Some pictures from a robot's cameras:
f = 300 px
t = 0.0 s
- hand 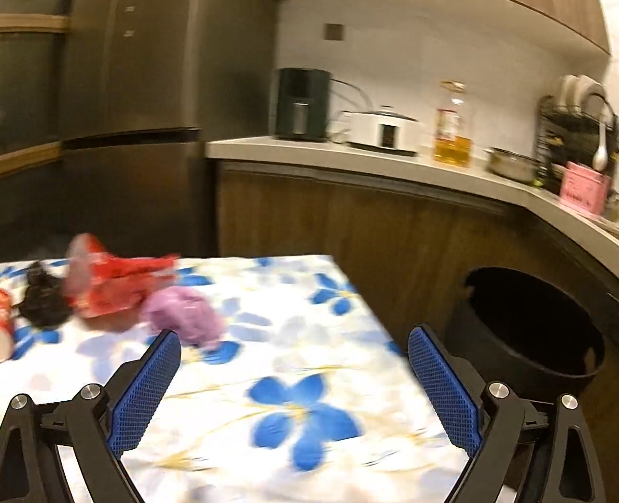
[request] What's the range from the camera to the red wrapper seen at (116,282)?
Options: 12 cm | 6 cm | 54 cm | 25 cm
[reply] 25 cm
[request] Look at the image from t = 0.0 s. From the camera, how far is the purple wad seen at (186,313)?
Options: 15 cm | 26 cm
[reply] 26 cm
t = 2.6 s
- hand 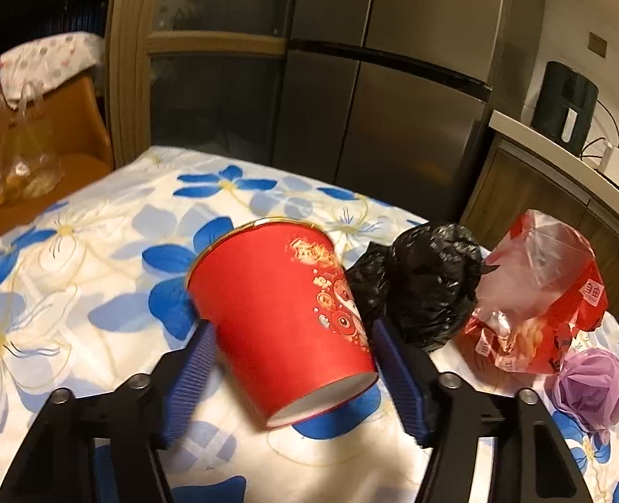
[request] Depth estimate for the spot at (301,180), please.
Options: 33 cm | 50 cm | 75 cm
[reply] 33 cm
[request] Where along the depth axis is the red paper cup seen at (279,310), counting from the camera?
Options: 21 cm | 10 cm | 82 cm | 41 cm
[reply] 10 cm
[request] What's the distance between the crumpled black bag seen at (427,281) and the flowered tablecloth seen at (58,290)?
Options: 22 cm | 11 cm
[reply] 22 cm
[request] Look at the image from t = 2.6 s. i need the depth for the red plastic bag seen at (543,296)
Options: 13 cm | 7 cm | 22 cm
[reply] 13 cm
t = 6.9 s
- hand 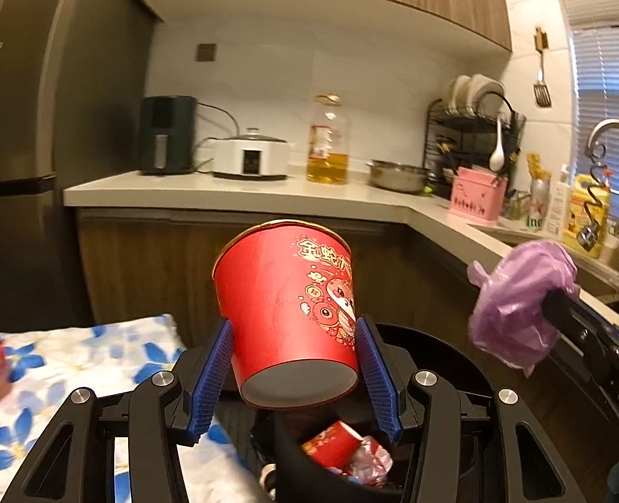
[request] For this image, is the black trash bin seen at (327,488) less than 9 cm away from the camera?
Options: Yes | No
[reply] No
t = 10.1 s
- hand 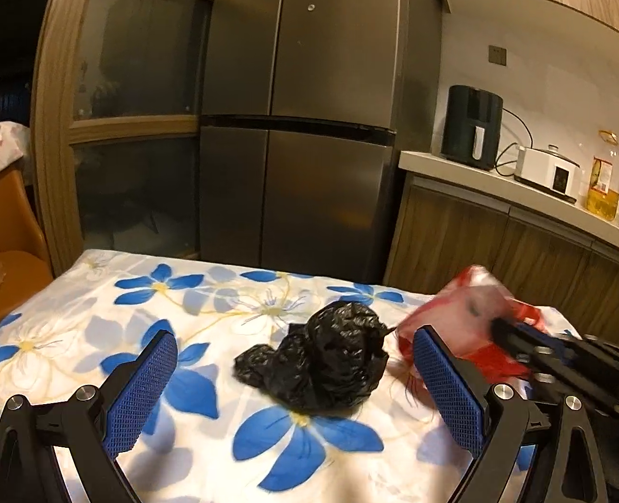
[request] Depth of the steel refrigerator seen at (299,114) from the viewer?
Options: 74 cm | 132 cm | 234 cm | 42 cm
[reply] 74 cm
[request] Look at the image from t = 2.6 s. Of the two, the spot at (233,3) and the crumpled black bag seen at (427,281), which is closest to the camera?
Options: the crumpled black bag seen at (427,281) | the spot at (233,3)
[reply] the crumpled black bag seen at (427,281)
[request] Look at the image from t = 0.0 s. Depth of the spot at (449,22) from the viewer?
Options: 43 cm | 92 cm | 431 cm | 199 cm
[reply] 92 cm
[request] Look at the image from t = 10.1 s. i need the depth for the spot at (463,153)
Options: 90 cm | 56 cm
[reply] 90 cm
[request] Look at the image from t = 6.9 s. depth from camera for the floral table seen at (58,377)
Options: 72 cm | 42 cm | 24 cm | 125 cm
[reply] 24 cm
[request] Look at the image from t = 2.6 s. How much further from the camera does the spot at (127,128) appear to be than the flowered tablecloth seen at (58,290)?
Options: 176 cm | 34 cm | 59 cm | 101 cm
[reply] 59 cm
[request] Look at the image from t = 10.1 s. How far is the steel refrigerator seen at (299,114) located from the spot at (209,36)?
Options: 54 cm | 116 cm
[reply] 54 cm
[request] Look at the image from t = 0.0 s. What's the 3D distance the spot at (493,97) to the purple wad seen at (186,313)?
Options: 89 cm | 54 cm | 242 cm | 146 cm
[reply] 146 cm
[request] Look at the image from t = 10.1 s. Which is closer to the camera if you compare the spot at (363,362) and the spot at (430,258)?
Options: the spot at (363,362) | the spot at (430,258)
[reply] the spot at (363,362)
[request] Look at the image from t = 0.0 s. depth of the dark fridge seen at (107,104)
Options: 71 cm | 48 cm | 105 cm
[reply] 71 cm
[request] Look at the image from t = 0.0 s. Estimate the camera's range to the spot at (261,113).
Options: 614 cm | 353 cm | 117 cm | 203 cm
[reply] 117 cm
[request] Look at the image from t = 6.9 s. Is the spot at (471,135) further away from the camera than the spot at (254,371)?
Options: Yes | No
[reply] Yes
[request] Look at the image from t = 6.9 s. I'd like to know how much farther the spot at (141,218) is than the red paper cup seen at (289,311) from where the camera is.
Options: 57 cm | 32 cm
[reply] 57 cm
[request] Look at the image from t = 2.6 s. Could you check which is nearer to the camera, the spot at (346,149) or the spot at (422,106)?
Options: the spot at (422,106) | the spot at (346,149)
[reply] the spot at (422,106)
